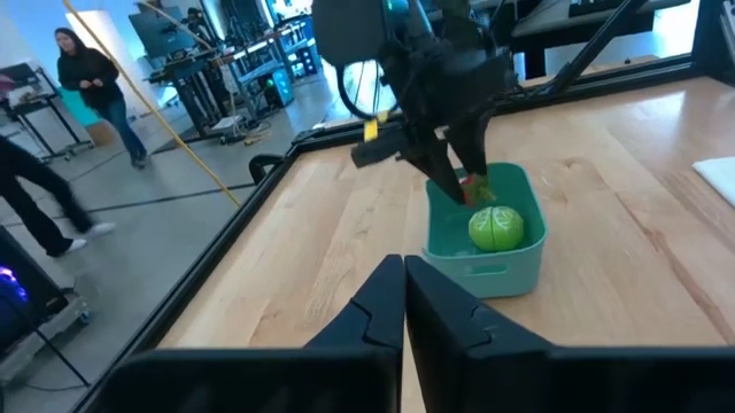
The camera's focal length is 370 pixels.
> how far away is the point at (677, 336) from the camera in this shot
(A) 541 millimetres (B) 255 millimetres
(B)
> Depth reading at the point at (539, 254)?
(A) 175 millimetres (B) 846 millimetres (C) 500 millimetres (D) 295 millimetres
(D)
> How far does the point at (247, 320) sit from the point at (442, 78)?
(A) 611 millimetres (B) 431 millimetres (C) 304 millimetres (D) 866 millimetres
(C)
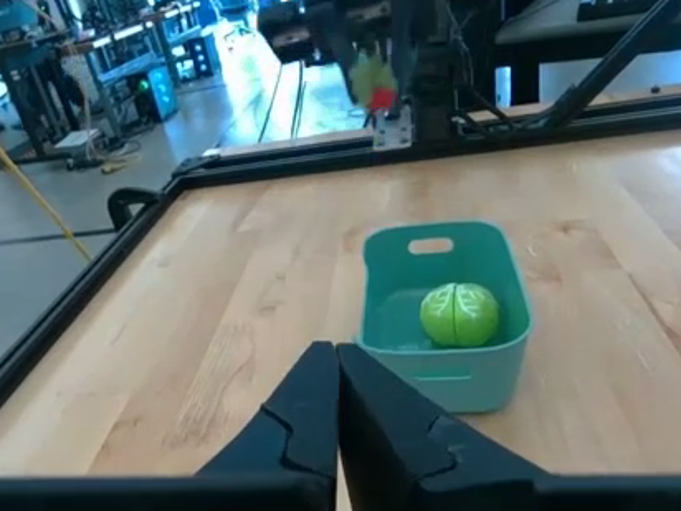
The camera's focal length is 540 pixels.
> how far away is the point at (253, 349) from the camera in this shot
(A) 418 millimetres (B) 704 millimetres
(A)
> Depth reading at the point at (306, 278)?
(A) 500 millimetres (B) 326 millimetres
(A)
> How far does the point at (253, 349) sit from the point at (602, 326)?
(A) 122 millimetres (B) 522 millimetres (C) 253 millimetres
(C)
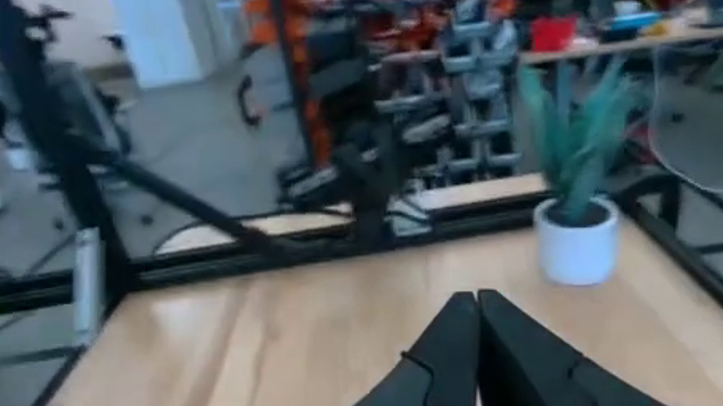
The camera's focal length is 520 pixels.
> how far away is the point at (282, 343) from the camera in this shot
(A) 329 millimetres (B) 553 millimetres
(B)
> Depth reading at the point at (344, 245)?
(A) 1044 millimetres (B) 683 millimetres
(B)
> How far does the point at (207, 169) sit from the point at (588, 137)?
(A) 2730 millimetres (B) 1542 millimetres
(A)
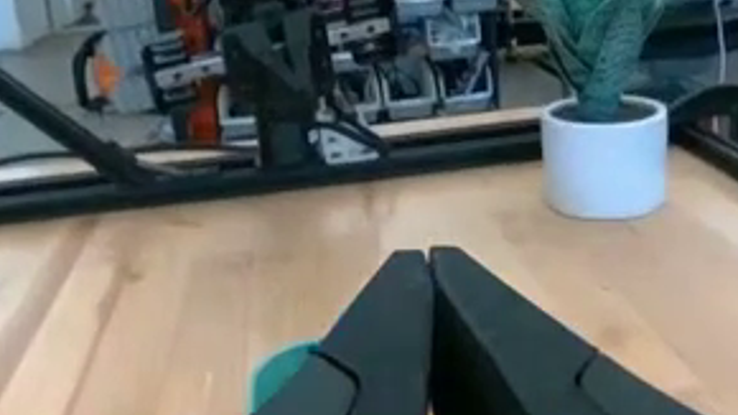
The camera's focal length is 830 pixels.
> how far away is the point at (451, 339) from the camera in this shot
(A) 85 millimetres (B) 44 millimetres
(A)
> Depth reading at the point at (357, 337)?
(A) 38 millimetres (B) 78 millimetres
(B)
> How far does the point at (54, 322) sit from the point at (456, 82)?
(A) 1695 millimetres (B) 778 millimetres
(A)
